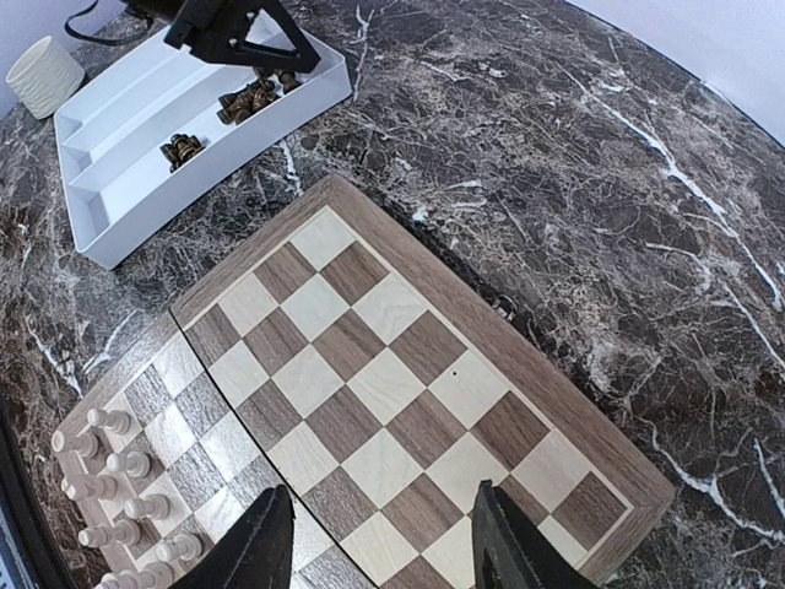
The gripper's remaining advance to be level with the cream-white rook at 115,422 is 0.098 meters.
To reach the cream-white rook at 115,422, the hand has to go left.
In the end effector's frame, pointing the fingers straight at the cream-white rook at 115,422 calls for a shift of 0.164 meters left and 0.076 meters down.
